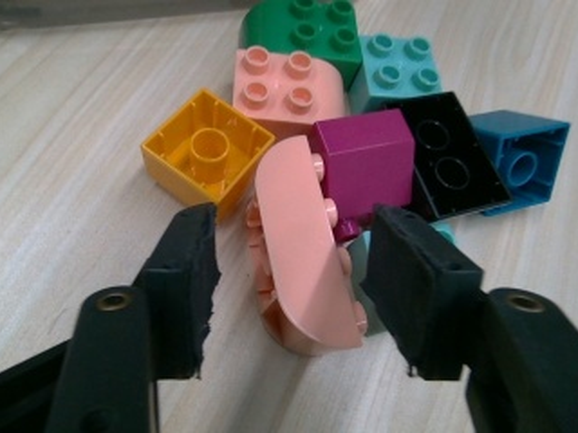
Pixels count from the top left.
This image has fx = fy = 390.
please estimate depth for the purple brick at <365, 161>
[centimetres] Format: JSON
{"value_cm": 12.9}
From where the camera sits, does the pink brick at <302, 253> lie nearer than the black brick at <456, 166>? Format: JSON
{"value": true}
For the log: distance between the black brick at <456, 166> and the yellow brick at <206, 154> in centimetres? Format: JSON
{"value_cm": 8.9}
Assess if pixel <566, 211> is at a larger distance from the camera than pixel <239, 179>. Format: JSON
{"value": true}
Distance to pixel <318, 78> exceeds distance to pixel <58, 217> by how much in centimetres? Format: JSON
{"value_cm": 2.2}
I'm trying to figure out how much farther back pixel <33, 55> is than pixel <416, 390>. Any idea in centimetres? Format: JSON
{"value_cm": 2.1}
